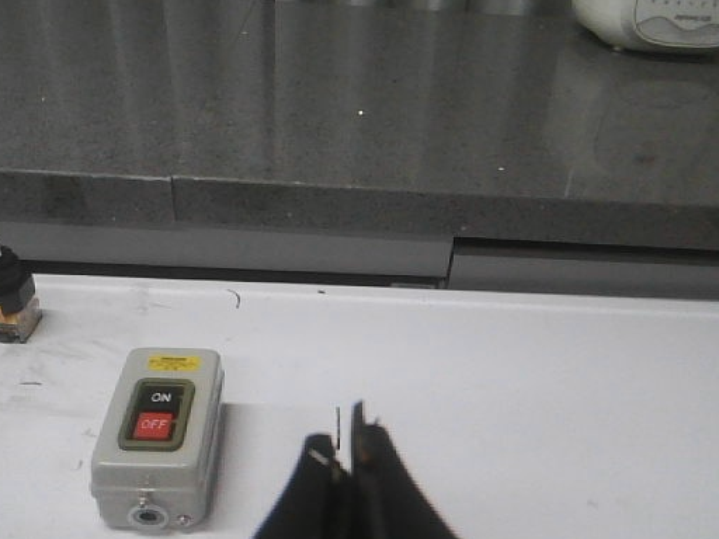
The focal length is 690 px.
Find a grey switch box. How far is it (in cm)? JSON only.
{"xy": [153, 465], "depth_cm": 34.7}
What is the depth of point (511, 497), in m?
0.407
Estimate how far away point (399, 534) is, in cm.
8.0
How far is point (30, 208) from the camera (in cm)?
53.0
